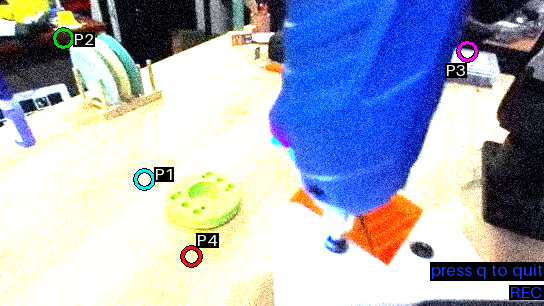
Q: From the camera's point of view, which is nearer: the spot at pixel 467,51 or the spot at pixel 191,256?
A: The spot at pixel 191,256.
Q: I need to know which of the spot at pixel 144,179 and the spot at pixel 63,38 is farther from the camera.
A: The spot at pixel 63,38.
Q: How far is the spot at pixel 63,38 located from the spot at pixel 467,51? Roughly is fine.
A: About 1.44 meters.
